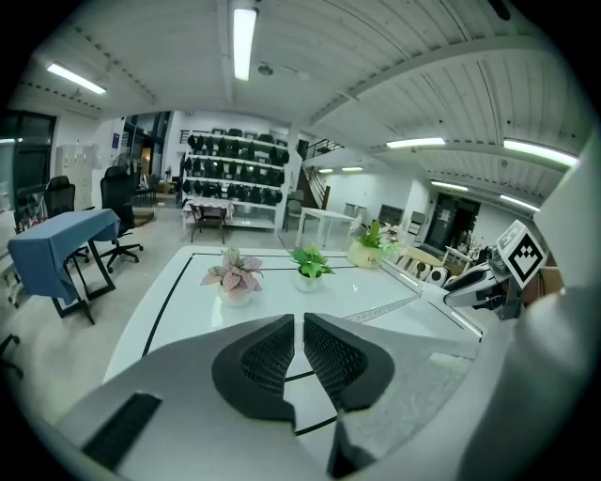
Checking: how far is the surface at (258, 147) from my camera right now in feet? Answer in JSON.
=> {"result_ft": 8.3}
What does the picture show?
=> A wide-angle view past a gripper's dark jaws shows small potted plants on a white table in a large room with chairs, tables and shelves.
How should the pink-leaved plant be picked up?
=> Gently by its pot, not the leaves.
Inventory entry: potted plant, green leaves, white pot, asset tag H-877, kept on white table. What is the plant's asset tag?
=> H-877
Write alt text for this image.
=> Gripper facing a white table with potted plants in a bright workshop.
